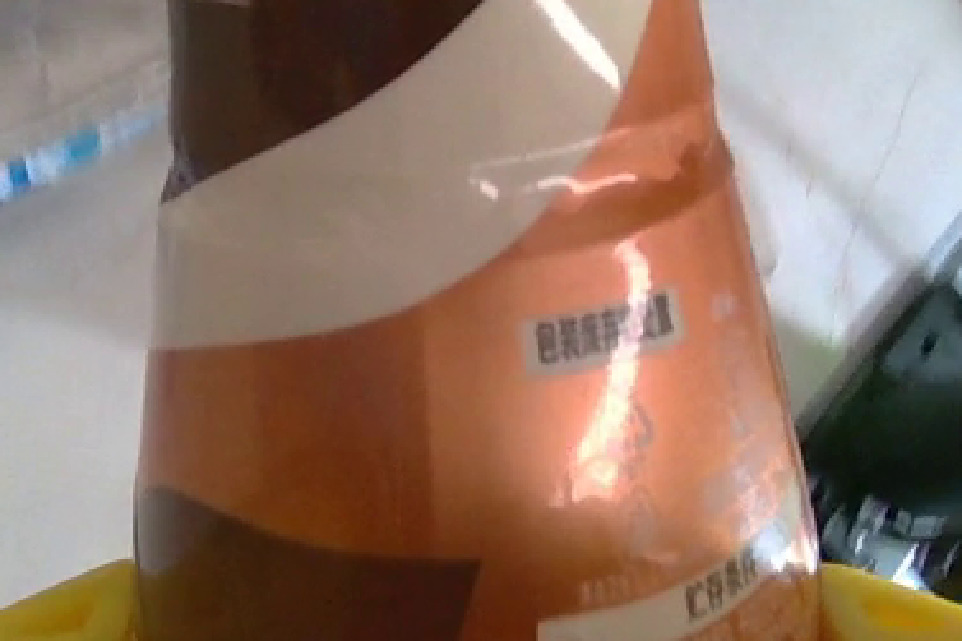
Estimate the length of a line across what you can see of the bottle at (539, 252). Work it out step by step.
Real size ~ 4.4 cm
Edges: (161, 263), (747, 246)
Size in the image = sqrt((747 - 161)**2 + (263 - 246)**2) = 586 px
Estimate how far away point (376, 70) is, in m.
0.064
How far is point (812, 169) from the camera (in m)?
0.481
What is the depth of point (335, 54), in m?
0.064
